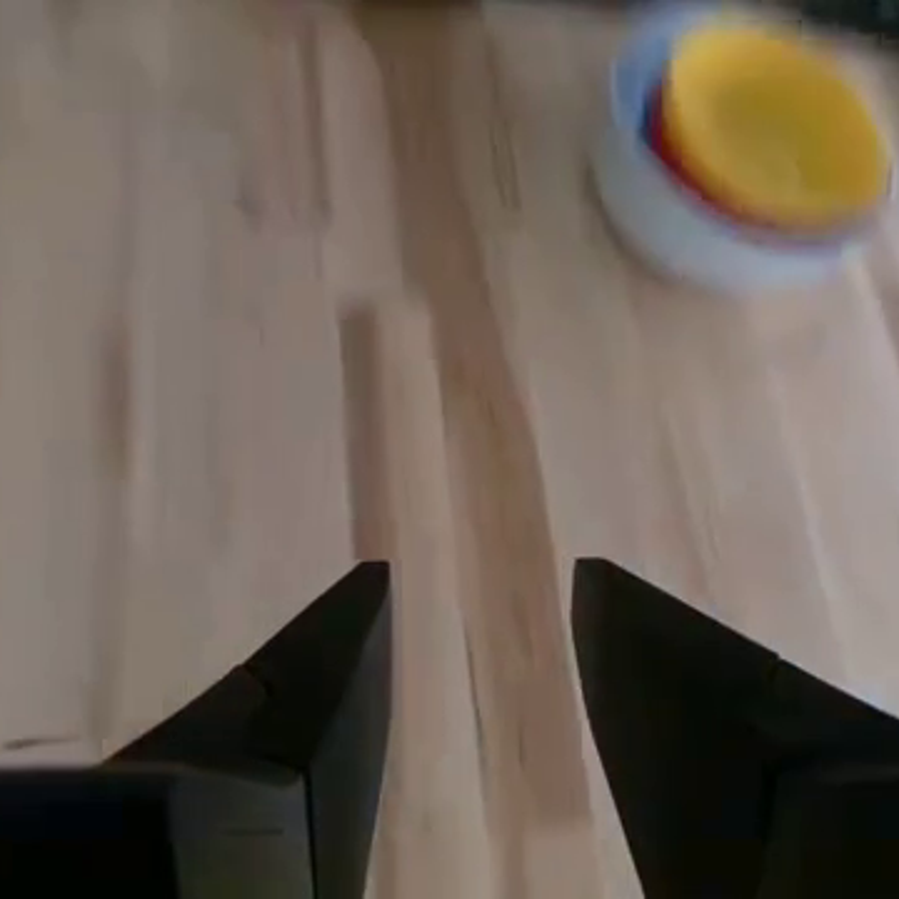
If I'm the end effector, what's the offset to the white bowl at pixel <737, 258> from my fingertips, in centimeters? A rough figure will do. Reply in plain English.
Estimate: 15 centimeters to the right, 1 centimeter up and 31 centimeters forward.
If I'm the end effector, what's the offset to the yellow bowl at pixel <777, 141> from my fingertips, in centimeters? A rough figure will do. Reply in plain English.
Estimate: 17 centimeters to the right, 6 centimeters up and 33 centimeters forward.
